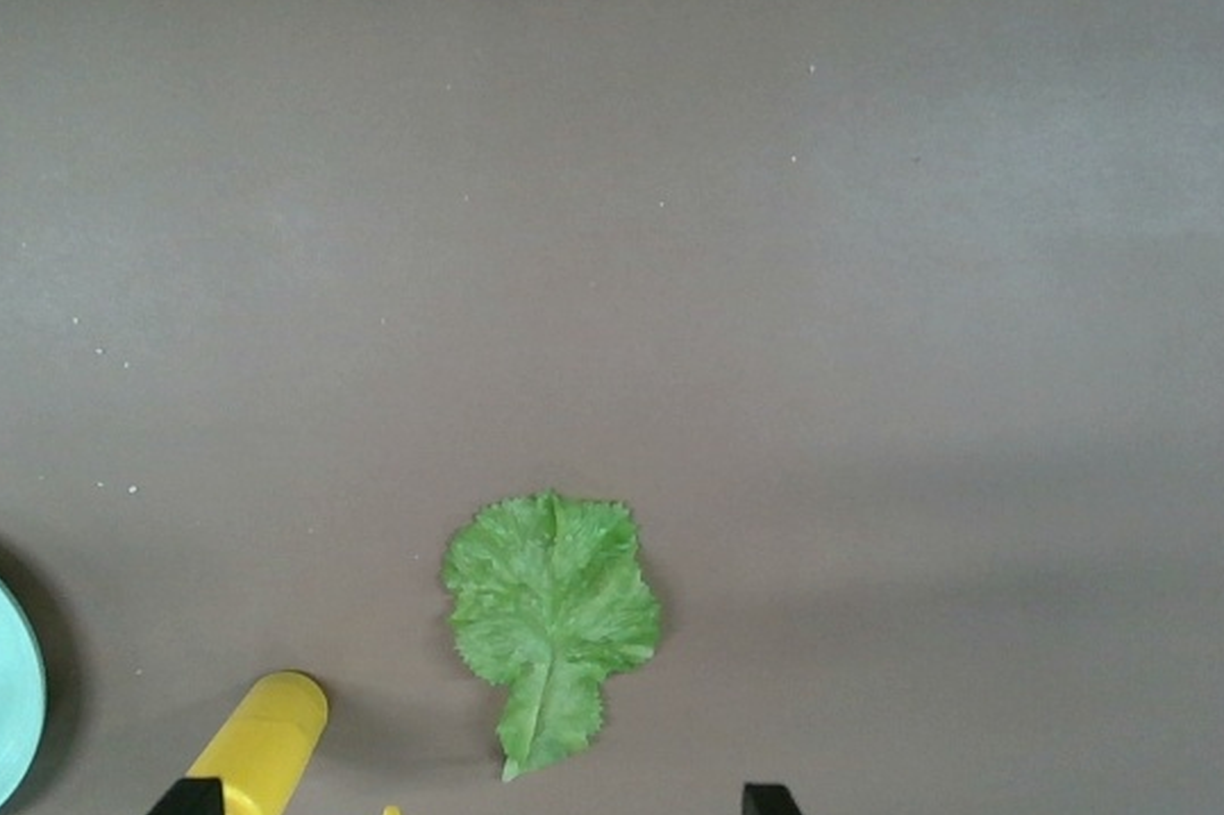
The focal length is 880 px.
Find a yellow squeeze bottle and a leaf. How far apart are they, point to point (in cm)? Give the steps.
Yellow squeeze bottle: pixel (260, 752), depth ≈ 41.6 cm
Leaf: pixel (557, 614), depth ≈ 49.4 cm
Gap across the image ≈ 15.2 cm
Depth gap = 49.4 − 41.6 = 7.8 cm
Straight-line distance = √(gap across the image² + depth gap²) = √(15.2² + 7.8²) = 17.1 cm
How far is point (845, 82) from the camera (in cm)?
45.7
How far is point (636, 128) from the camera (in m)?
0.459
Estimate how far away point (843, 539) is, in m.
0.497
